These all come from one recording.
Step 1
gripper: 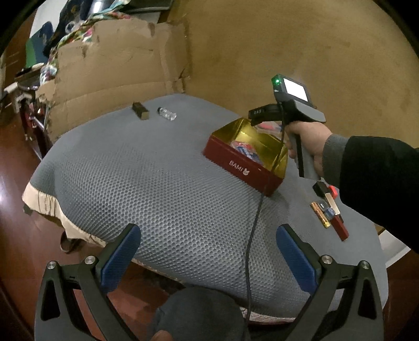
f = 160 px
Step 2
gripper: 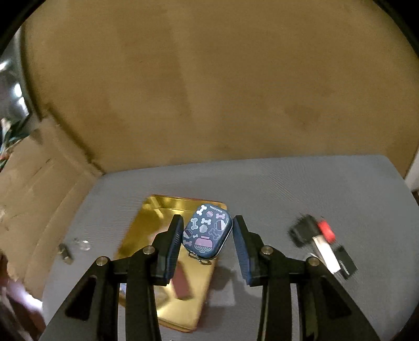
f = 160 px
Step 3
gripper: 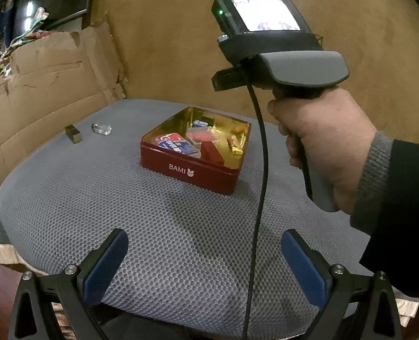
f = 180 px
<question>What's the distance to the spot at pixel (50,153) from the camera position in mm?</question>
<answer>296 mm</answer>
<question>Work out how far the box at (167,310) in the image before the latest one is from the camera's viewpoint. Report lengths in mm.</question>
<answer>204 mm</answer>
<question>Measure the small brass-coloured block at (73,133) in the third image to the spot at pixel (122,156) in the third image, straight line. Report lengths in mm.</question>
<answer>156 mm</answer>
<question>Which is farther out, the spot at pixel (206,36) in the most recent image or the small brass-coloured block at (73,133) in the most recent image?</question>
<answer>The spot at pixel (206,36) in the most recent image</answer>
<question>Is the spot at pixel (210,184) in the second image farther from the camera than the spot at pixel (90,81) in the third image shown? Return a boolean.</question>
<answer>False</answer>
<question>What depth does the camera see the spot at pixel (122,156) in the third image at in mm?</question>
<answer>336 mm</answer>
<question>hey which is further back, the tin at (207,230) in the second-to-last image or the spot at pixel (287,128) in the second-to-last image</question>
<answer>The spot at pixel (287,128) in the second-to-last image</answer>
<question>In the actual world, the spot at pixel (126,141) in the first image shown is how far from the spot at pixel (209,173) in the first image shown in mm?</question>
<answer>184 mm</answer>
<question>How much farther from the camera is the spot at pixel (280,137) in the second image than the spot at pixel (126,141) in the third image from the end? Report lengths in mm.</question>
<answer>117 mm</answer>
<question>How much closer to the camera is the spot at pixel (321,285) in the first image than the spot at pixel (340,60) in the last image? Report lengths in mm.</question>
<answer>46 mm</answer>
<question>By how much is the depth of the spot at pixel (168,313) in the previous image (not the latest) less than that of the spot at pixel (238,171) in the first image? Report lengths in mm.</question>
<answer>131 mm</answer>
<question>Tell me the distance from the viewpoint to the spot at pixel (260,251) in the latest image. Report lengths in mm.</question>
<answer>229 mm</answer>
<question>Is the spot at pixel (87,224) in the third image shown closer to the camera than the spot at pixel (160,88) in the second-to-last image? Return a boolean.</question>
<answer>True</answer>
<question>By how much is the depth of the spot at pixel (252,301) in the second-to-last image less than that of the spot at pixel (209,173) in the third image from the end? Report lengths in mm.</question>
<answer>111 mm</answer>
